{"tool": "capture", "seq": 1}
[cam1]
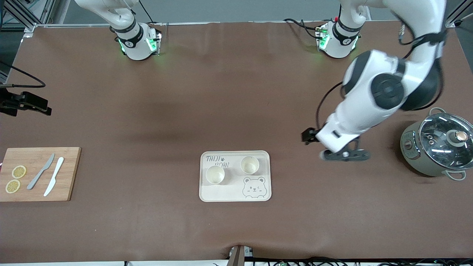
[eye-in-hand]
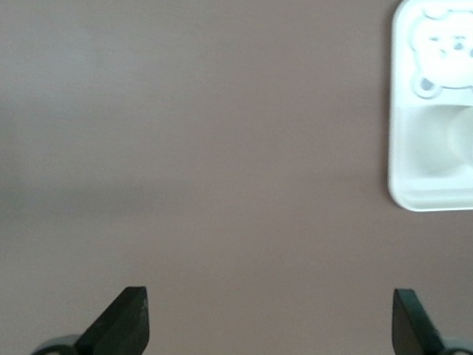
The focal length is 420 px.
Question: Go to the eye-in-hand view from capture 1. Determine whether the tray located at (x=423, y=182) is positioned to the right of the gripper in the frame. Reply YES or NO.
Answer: YES

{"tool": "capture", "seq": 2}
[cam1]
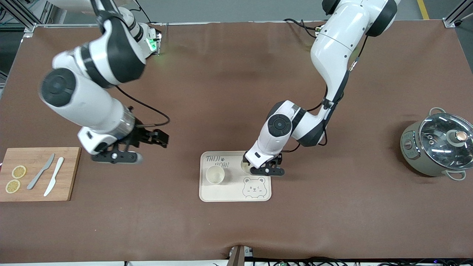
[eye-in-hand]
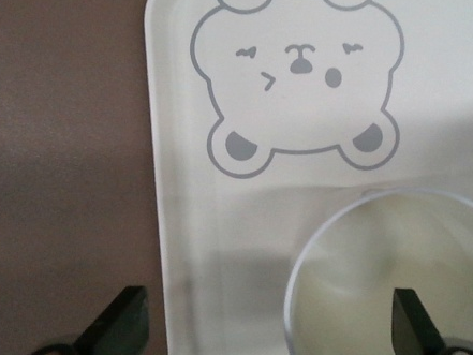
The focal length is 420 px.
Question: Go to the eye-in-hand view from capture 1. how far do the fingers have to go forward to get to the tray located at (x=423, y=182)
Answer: 0.278 metres

